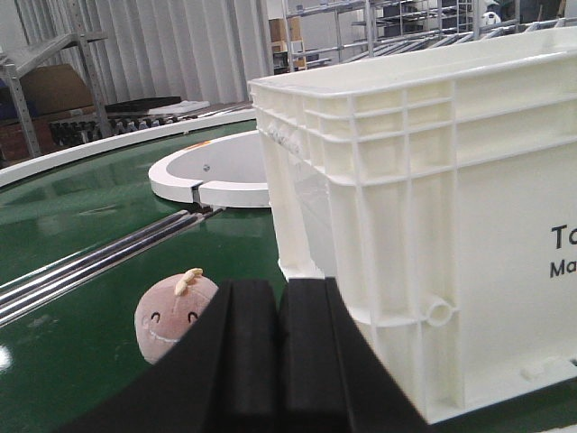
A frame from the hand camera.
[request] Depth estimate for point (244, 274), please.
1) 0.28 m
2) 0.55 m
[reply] 2)
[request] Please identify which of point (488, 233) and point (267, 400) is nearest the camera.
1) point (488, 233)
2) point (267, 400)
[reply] 2)
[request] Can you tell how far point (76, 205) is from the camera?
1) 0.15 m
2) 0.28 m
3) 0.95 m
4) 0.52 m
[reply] 3)
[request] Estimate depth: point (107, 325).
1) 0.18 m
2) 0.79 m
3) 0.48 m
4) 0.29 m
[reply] 3)
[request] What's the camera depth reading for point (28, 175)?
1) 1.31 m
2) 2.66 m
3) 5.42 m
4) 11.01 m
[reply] 1)
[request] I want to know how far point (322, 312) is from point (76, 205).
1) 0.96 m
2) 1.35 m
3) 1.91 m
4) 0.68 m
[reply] 1)
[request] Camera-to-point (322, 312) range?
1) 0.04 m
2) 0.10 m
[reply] 2)
